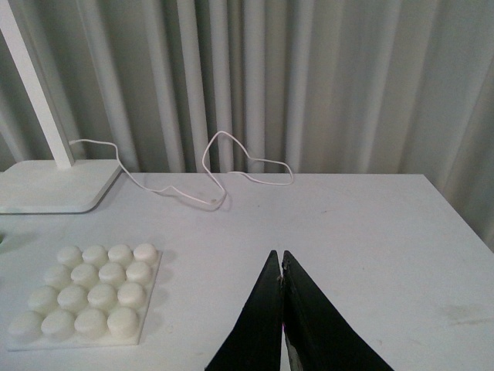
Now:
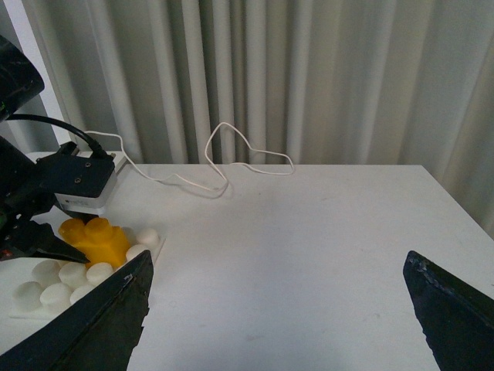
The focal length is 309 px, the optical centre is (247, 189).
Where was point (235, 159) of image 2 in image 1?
[233, 167]
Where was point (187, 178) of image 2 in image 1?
[184, 188]
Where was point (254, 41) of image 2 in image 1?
[253, 48]
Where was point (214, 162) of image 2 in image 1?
[212, 171]
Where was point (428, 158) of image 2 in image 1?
[430, 167]
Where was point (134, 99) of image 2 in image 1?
[129, 106]
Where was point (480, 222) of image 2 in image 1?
[481, 234]
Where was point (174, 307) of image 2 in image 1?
[171, 333]
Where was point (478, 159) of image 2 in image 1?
[480, 168]
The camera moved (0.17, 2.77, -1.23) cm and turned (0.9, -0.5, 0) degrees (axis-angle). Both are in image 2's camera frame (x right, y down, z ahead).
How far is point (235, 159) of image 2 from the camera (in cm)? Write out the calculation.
Same point in image 1: (233, 167)
Lens distortion: small
Corrected for the turn = (233, 167) rotated by (-0.9, 0.5, 0) degrees = (236, 172)
Parallax in y = 172 - 159 = 13 px
Pixels from centre = 172 - 189 = -17 px
Depth = (focal length * move down - pixels from centre * move ahead) / parallax = (309 * 2.77 - (-17) * (-1.23)) / 13 = (855.93 - 20.91) / 13 = 835.02 / 13 = 64.2 cm
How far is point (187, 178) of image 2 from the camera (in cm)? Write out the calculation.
Same point in image 1: (184, 188)
Lens distortion: small
Corrected for the turn = (184, 188) rotated by (-0.9, 0.5, 0) degrees = (187, 193)
Parallax in y = 193 - 178 = 15 px
Pixels from centre = 193 - 189 = 4 px
Depth = (focal length * move down - pixels from centre * move ahead) / parallax = (309 * 2.77 - 4 * (-1.23)) / 15 = (855.93 - (-4.92)) / 15 = 860.85 / 15 = 57.4 cm
